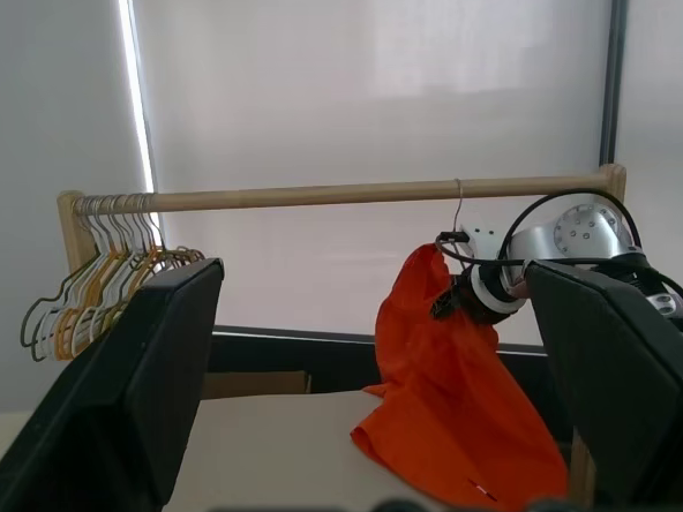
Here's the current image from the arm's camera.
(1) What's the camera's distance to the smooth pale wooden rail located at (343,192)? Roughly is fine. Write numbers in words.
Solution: Sixty-nine centimetres.
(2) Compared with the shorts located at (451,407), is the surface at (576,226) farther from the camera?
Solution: No.
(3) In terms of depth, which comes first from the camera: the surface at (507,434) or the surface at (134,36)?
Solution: The surface at (507,434).
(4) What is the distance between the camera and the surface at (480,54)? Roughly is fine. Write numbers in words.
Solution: Ninety-three centimetres.
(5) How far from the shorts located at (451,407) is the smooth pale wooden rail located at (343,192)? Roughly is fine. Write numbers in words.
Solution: Thirty-four centimetres.
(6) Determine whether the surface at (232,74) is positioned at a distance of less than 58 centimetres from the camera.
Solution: No.
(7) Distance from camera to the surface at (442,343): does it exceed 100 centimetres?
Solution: No.
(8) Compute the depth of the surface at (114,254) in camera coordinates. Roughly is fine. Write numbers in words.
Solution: Seventy-four centimetres.
